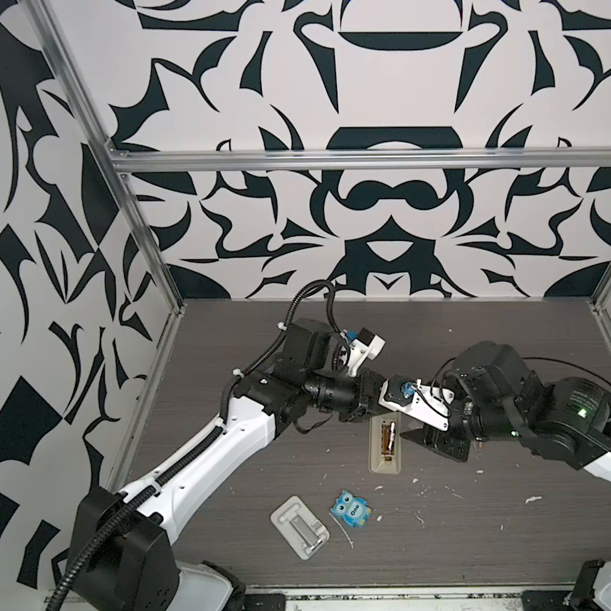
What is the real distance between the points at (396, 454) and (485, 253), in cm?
68.4
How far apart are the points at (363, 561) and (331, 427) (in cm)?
30.8
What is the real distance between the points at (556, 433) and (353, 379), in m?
0.323
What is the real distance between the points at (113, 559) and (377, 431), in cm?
36.3
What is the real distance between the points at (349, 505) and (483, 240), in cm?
72.4
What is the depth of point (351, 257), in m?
1.173
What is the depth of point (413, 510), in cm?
87.2
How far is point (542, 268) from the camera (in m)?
1.207
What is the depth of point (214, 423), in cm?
52.1
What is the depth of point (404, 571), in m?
0.804
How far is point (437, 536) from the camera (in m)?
0.845
